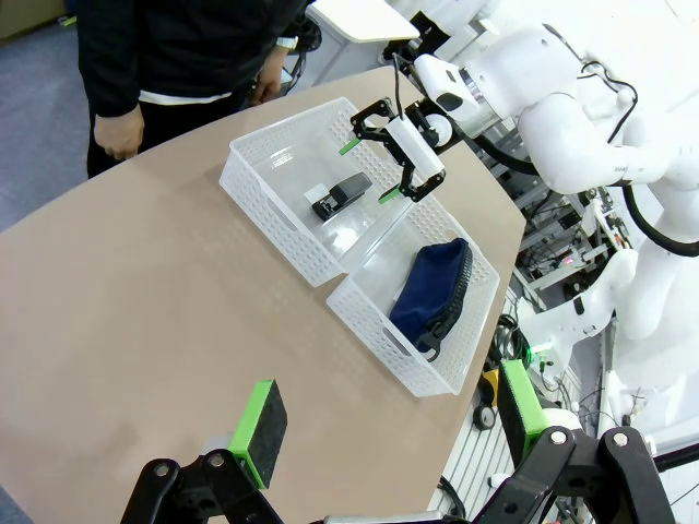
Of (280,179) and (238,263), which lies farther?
(280,179)

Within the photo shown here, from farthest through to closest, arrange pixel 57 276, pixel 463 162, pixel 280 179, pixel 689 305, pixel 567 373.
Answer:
pixel 689 305
pixel 567 373
pixel 463 162
pixel 280 179
pixel 57 276

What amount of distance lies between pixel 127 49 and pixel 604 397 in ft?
5.006

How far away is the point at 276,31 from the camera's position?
59.4cm

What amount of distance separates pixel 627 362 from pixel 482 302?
3.073 metres

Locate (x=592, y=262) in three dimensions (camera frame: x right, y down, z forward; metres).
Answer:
(1.901, -0.044, 2.718)

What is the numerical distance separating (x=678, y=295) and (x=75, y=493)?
11.455 ft

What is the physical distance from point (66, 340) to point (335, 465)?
324mm

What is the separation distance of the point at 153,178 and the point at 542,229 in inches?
103.29

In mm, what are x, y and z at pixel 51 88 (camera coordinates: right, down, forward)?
(-1340, -804, 1279)

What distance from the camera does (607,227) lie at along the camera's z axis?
2.160 meters

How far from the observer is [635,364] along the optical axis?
2.599 meters

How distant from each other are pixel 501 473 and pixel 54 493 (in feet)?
2.793

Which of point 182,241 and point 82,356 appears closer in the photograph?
point 82,356

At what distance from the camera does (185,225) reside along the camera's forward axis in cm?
44.6

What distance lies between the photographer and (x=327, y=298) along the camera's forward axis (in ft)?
1.722

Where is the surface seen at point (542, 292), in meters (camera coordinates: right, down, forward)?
(1.523, 0.190, 2.899)

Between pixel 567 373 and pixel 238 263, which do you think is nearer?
pixel 238 263

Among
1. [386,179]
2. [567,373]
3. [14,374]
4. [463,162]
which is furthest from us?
[567,373]

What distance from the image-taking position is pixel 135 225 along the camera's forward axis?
15.96 inches

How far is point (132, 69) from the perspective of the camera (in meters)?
0.461

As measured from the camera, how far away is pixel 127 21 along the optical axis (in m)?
0.396

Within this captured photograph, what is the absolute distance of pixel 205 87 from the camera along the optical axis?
596mm
